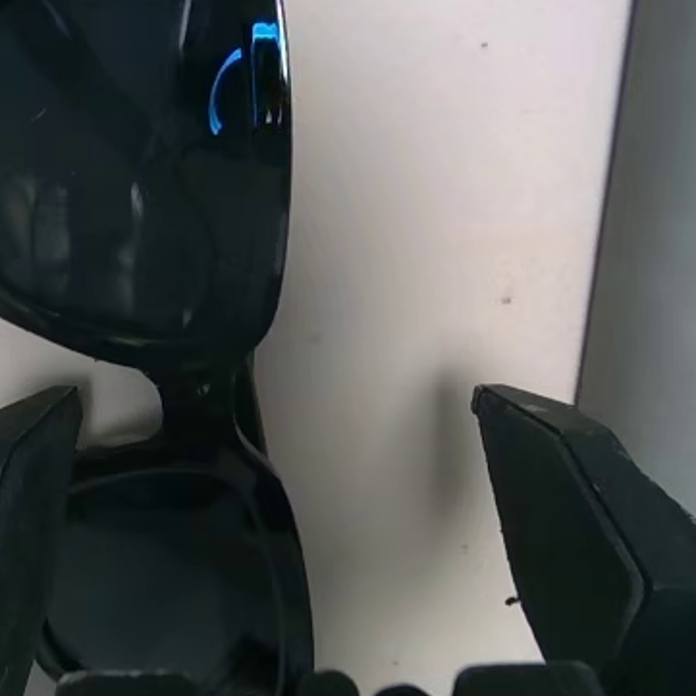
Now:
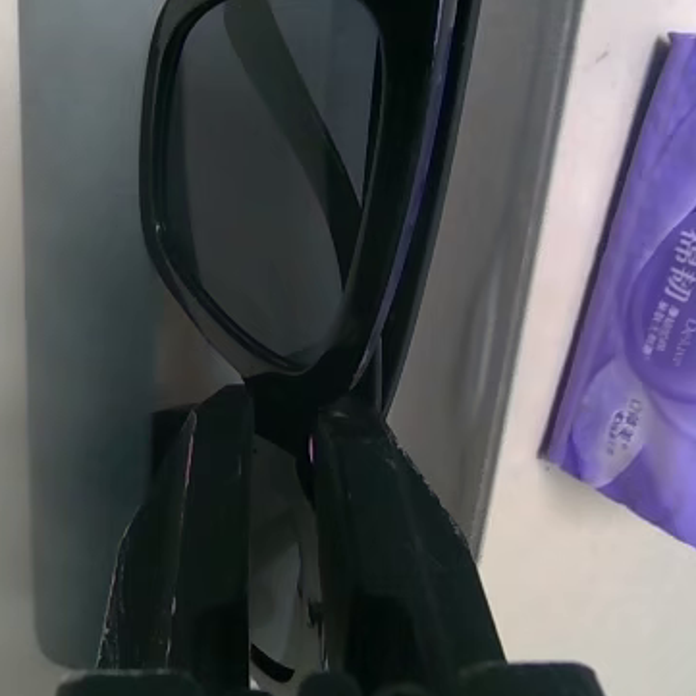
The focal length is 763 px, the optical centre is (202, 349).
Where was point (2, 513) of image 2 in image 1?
hidden
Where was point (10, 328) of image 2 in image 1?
[567, 345]
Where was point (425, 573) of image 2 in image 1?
on the gripper
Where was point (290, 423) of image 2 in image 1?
moved
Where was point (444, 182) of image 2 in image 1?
on the gripper
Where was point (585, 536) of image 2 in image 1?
out of view
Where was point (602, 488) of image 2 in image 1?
out of view
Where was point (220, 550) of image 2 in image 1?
on the gripper
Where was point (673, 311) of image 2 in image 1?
out of view
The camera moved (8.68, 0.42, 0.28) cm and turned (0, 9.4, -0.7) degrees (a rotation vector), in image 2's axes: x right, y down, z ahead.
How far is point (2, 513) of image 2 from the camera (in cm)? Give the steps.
Match in image 1: hidden, so can't triangulate
Depth by eye ≈ 17.1 cm
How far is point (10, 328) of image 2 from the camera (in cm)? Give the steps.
Match in image 1: (567, 345)
Lens distortion: small
Corrected for the turn = (567, 345) rotated by (0, -9.4, 0.7) degrees = (423, 349)
Shift in x = 423 - 10 = 413 px
Pixels from centre = 423 - 202 = 221 px
Depth = (focal length · move right - pixels from centre · move ahead) / shift = (763 · 8.68 - 221 · 0.28) / 413 = (6622.84 - 61.88) / 413 = 6560.96 / 413 = 15.9 cm
